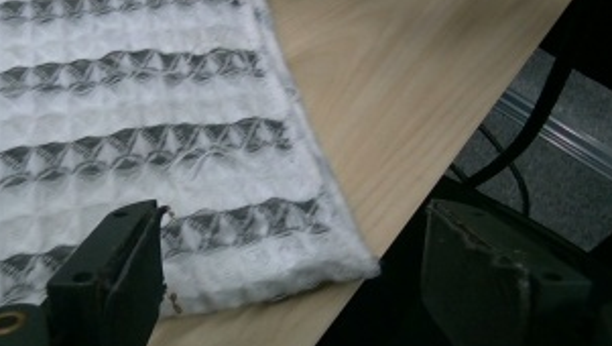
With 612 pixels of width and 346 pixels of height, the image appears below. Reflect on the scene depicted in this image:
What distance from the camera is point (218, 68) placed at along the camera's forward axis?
0.159m

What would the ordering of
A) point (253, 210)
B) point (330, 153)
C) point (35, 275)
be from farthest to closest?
point (330, 153), point (253, 210), point (35, 275)

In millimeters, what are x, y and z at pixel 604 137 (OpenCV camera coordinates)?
(866, -101, 1390)

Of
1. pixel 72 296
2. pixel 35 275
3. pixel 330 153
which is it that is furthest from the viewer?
pixel 330 153

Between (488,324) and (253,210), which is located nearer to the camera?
(488,324)

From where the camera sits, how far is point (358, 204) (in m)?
0.148

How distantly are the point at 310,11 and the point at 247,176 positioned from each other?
9.7 cm

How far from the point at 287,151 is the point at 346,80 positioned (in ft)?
0.166

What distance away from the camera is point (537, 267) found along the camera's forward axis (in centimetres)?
7.0

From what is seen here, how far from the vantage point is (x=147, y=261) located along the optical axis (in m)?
0.078

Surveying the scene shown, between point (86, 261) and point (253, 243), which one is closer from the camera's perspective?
point (86, 261)

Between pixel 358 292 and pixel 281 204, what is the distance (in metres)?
0.035

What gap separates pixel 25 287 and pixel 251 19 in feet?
0.414

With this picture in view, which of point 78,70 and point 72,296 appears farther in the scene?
point 78,70

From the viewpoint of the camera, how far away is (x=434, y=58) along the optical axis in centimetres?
19.9

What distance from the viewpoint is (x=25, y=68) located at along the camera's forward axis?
0.451 ft

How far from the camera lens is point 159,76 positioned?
14.9 centimetres

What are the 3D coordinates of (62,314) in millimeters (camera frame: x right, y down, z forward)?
(-34, 20, 58)

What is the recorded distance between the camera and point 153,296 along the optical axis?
81 millimetres

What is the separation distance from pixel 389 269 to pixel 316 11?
0.389 feet

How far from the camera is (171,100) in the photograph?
0.475ft

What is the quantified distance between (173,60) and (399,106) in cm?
8.7

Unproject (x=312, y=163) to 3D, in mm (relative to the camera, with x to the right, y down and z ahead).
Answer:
(2, -3, 143)
